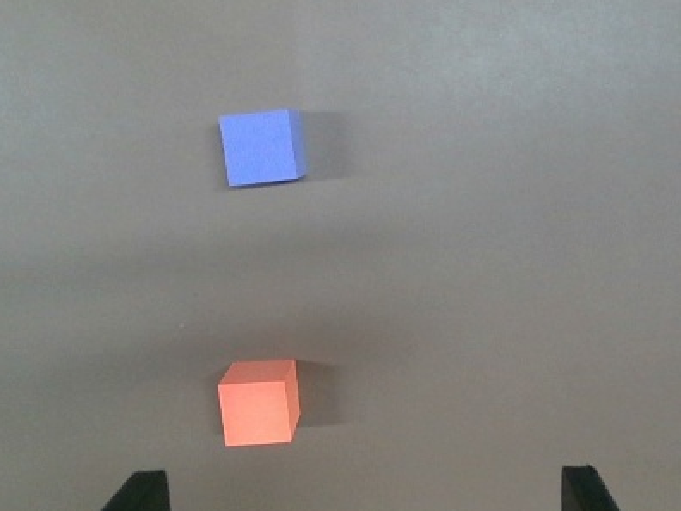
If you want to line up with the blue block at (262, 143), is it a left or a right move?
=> Left
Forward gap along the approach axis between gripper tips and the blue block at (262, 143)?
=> 41.9 centimeters
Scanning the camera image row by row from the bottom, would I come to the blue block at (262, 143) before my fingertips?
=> No
